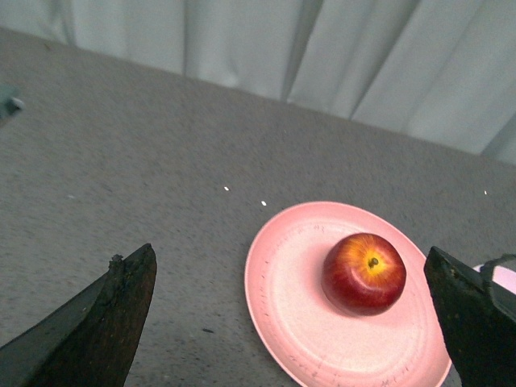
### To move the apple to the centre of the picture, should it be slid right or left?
Left

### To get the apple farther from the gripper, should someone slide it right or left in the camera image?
Right

